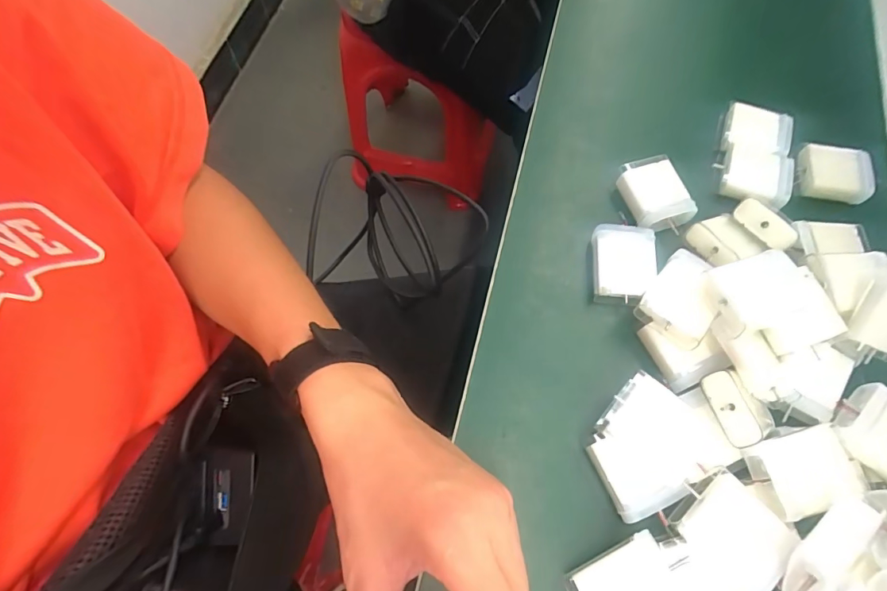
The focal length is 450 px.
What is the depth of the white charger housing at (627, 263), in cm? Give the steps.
Edge pixels: (624, 225), (625, 302)
Real span ≈ 5.2 cm
Span in pixels = √((625 - 624)² + (302 - 225)²) = 77 px
Distance from the camera = focal length · real span / span in pixels = 450 · 5.2 / 77 = 30.4 cm
